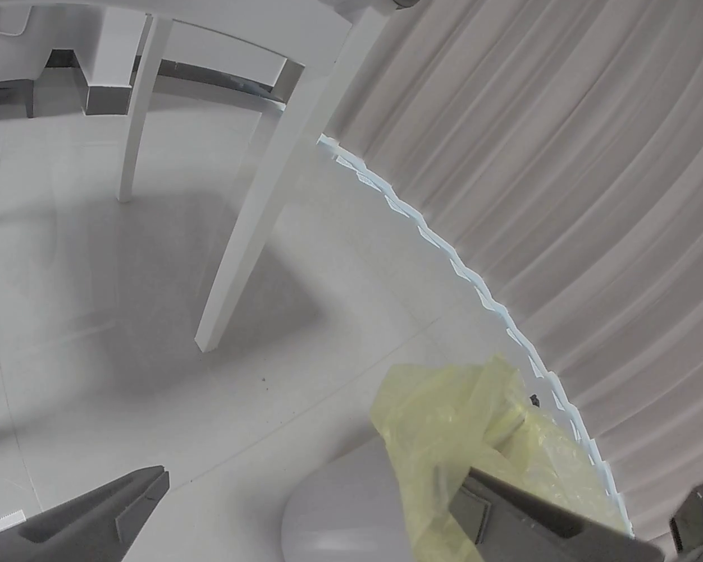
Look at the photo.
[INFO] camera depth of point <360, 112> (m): 1.464
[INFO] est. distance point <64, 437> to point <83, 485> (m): 0.057
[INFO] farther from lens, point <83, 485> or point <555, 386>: point <555, 386>
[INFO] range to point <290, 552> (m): 0.217
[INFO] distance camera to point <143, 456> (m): 0.223
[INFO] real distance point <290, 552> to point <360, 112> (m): 1.715
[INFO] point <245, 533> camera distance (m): 0.227
